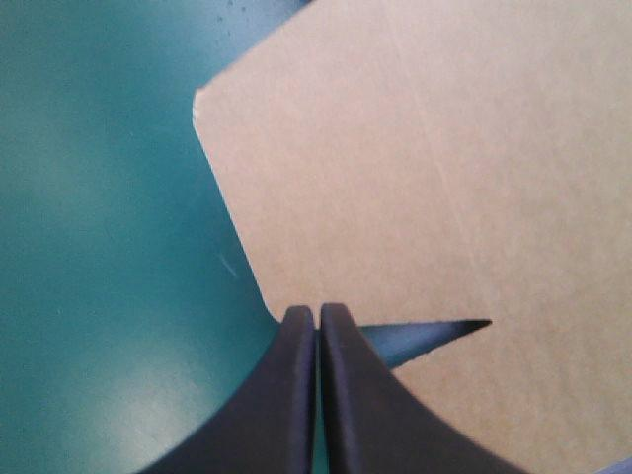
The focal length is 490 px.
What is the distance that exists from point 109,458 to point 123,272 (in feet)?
0.320

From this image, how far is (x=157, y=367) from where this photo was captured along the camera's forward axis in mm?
265

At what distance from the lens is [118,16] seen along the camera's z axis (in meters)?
0.313

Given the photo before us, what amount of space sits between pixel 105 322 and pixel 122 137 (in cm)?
10.7

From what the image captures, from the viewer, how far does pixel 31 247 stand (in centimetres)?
28.4

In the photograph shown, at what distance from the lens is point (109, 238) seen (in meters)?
0.279

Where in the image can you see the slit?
(434, 331)

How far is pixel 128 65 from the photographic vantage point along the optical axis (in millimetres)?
304

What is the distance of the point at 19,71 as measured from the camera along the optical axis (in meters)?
0.307

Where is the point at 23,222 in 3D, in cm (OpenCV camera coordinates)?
(-16.9, 0.6, 28.8)

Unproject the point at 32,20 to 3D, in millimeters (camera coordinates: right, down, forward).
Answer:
(-178, -123, 314)

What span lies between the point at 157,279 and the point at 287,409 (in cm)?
21.4

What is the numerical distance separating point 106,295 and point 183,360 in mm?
57

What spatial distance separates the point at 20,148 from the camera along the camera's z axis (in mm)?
297

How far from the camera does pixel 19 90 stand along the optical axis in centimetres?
30.5
